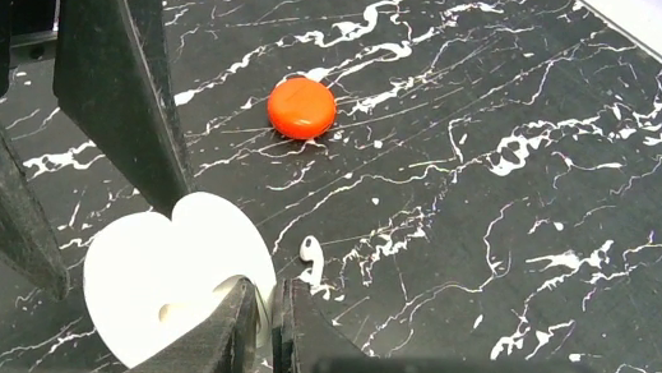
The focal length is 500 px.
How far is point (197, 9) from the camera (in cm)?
43.0
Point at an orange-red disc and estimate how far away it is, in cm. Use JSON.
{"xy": [300, 104], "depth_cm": 35.6}
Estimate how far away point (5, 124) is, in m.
0.367
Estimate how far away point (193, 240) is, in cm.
14.3
